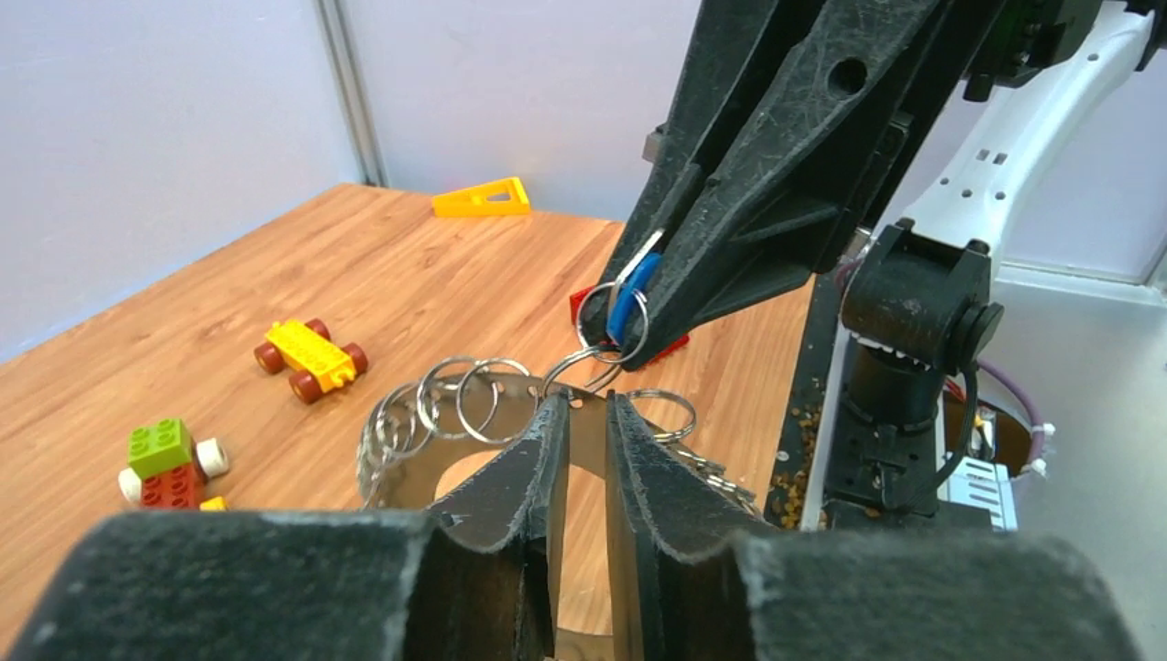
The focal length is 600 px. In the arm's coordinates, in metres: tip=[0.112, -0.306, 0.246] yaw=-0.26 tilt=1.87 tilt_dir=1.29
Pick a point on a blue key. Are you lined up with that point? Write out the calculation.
Blue key: pixel (641, 274)
Where the gripper would land if lowered straight down: (588, 405)
Error right in the picture ≈ 0.014 m
Error up in the picture ≈ 0.006 m
Picture right, in the arm's axes = (cos(yaw), sin(yaw)) = (cos(-0.26), sin(-0.26)) = (0.966, -0.257)
Picture up, in the arm's axes = (-sin(yaw), cos(yaw)) = (0.257, 0.966)
Move = error right · picture right + error up · picture up = 0.014 · (0.966, -0.257) + 0.006 · (0.257, 0.966) = (0.015, 0.002) m
Goal = tip + move = (0.112, -0.306) + (0.015, 0.002) = (0.127, -0.304) m
Distance to move = √(0.015² + 0.002²) = 0.015 m
Lined up (within 0.02 m)? 0.015 < 0.02, so yes
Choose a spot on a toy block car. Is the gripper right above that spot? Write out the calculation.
Toy block car: pixel (329, 365)
Where the gripper would land if lowered straight down: (588, 405)
Error right in the picture ≈ -0.227 m
Error up in the picture ≈ 0.286 m
Picture right, in the arm's axes = (cos(yaw), sin(yaw)) = (cos(-0.26), sin(-0.26)) = (0.966, -0.257)
Picture up, in the arm's axes = (-sin(yaw), cos(yaw)) = (0.257, 0.966)
Move = error right · picture right + error up · picture up = -0.227 · (0.966, -0.257) + 0.286 · (0.257, 0.966) = (-0.146, 0.335) m
Goal = tip + move = (0.112, -0.306) + (-0.146, 0.335) = (-0.034, 0.029) m
Distance to move = √((-0.146)² + 0.335²) = 0.365 m
Lined up (within 0.02 m)? 0.365 ≥ 0.02, so no
